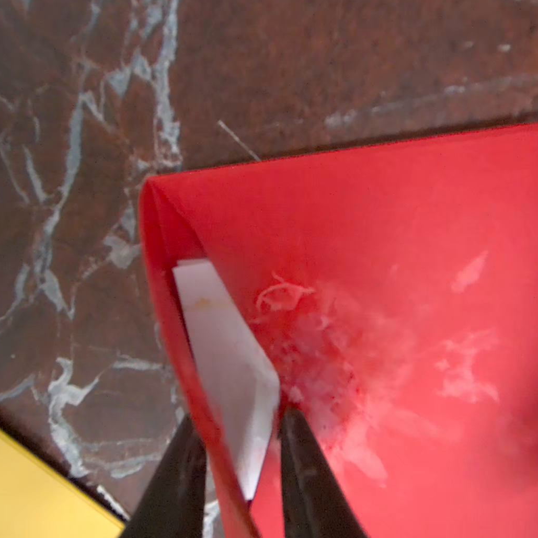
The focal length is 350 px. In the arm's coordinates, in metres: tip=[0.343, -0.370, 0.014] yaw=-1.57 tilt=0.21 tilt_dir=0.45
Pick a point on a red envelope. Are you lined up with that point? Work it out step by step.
Red envelope: at (452, 279)
Where the gripper would land: (243, 430)
Error right in the image ≈ 0.048 m
Error up in the image ≈ 0.043 m
Image right, in the arm's axes = (cos(yaw), sin(yaw)) = (cos(-1.57), sin(-1.57)) = (0.001, -1.000)
Image up, in the arm's axes = (-sin(yaw), cos(yaw)) = (1.000, 0.001)
Move = error right × image right + error up × image up = 0.048 × (0.001, -1.000) + 0.043 × (1.000, 0.001) = (0.043, -0.048) m
Goal = tip + move = (0.343, -0.370) + (0.043, -0.048) = (0.386, -0.418) m
Distance to move = √(0.043² + (-0.048)²) = 0.064 m
Lined up (within 0.02 m)? 0.064 ≥ 0.02, so no
